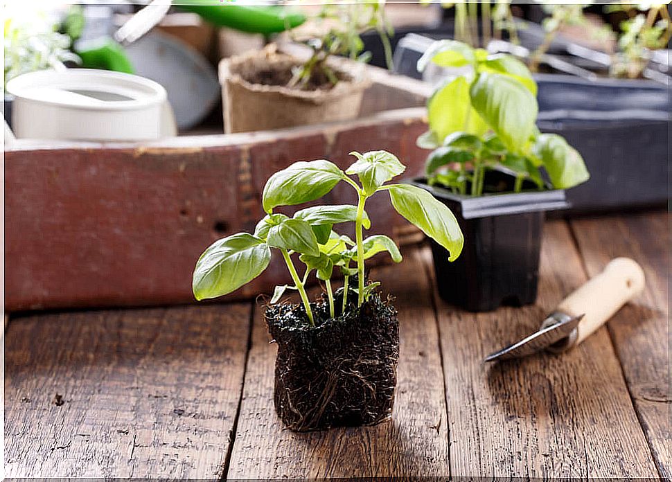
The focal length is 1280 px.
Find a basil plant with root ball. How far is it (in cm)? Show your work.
Pixel: (321, 231)
Opposite edges: (195, 271), (431, 196)
Size in the image = sqrt((431 - 195)**2 + (271 - 196)**2) = 248 px
Actual size ~ 15.1 cm
Depth = focal length * actual size / size in the image = 1280 * 15.1 / 248 = 77.9 cm
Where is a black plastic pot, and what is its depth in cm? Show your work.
Pixel: (494, 247)
Opposite edges: (465, 308), (522, 192)
Size in the image = sqrt((522 - 465)**2 + (308 - 192)**2) = 129 px
Actual size ~ 9.6 cm
Depth = focal length * actual size / size in the image = 1280 * 9.6 / 129 = 95.3 cm
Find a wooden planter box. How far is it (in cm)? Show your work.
Pixel: (174, 203)
Opposite edges: (7, 255), (423, 127)
Size in the image = sqrt((423 - 7)**2 + (255 - 127)**2) = 435 px
Actual size ~ 32.3 cm
Depth = focal length * actual size / size in the image = 1280 * 32.3 / 435 = 95.0 cm
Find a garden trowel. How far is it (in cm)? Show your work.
Pixel: (582, 311)
Opposite edges: (485, 360), (641, 270)
Size in the image = sqrt((641 - 485)**2 + (360 - 270)**2) = 180 px
Actual size ~ 13.2 cm
Depth = focal length * actual size / size in the image = 1280 * 13.2 / 180 = 93.9 cm
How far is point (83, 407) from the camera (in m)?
0.851
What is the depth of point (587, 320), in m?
0.925
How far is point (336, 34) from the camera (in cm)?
101.8
